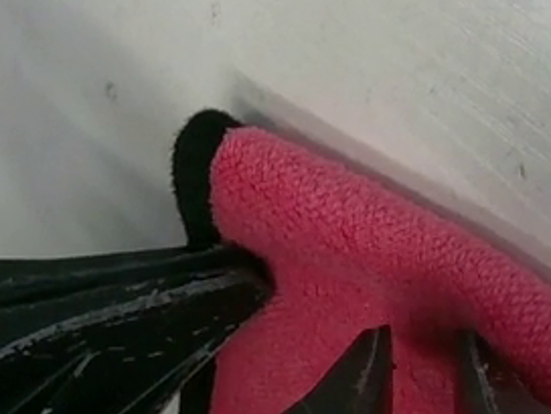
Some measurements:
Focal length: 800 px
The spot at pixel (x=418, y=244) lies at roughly 14 centimeters from the camera.
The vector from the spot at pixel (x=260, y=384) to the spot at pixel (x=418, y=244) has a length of 7 centimeters.
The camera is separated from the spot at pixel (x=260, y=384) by 20 centimeters.
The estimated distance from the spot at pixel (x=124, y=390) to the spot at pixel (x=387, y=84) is 9 centimeters.
